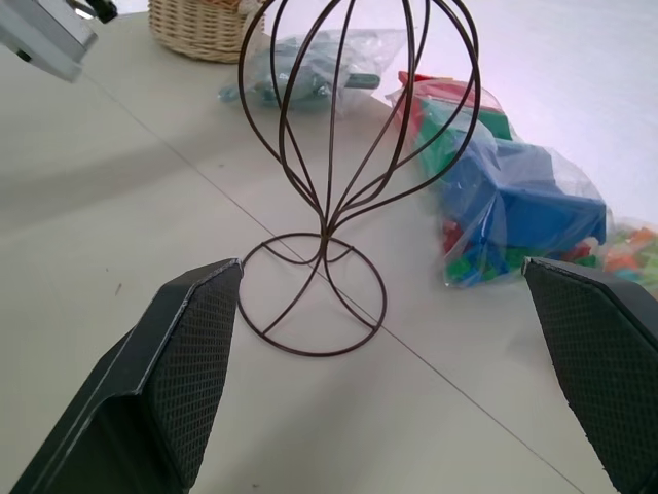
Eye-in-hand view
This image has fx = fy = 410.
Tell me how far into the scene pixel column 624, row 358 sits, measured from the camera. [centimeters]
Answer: That's 6.7 cm.
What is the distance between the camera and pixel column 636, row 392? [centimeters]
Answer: Maybe 6.4 cm.
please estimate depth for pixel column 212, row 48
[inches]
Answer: It's roughly 27.5 in from the lens.
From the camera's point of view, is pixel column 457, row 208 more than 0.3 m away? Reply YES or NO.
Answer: YES.
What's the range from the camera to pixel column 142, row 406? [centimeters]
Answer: About 5.7 cm from the camera.
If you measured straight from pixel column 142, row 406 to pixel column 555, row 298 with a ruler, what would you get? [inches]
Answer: Somewhere around 3.3 in.
